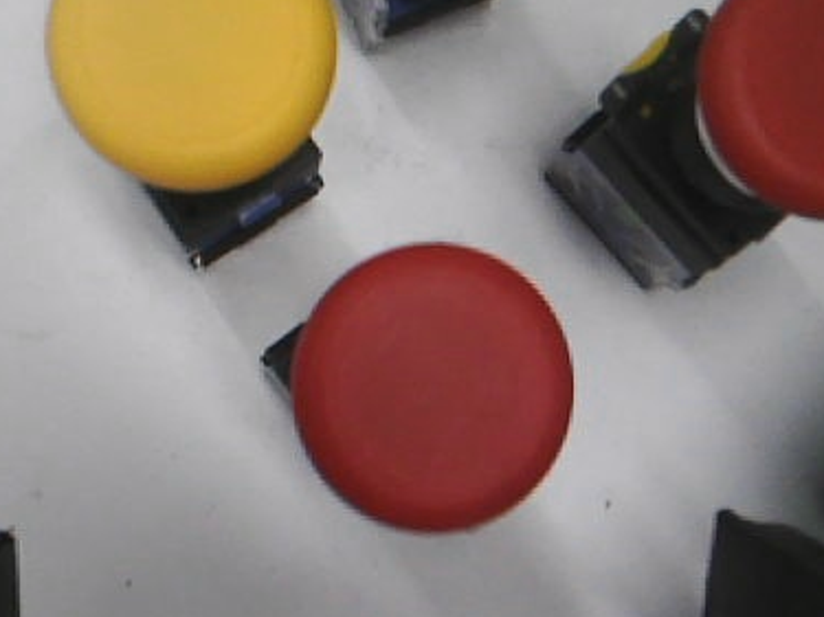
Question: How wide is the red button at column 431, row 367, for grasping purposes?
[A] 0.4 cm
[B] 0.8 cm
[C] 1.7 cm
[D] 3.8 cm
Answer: [D]

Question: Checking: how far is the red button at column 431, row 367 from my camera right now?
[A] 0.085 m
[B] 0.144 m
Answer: [B]

